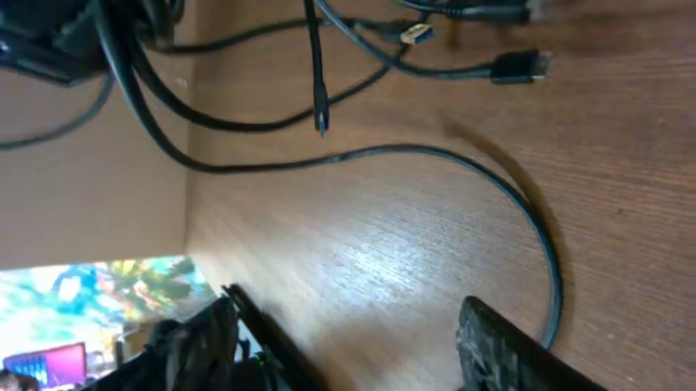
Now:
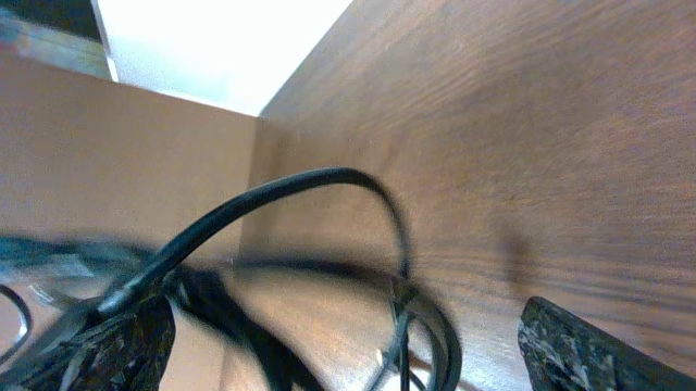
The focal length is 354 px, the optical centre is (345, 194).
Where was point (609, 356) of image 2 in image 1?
on the gripper
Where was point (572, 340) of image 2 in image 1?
on the gripper
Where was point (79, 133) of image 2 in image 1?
out of view
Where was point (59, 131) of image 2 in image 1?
out of view
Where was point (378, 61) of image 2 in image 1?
out of view
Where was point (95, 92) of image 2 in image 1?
out of view
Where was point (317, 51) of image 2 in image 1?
out of view
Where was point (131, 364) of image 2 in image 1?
on the gripper
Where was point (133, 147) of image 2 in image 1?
out of view
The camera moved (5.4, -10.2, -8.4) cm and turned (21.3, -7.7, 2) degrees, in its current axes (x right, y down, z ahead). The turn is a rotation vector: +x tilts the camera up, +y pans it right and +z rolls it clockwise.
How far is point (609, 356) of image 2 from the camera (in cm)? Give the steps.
Same point in image 1: it moves with the camera, so can't triangulate
Depth by eye: about 6.6 cm
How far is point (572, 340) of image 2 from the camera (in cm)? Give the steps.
Same point in image 1: it moves with the camera, so can't triangulate
Depth by eye: about 7.3 cm
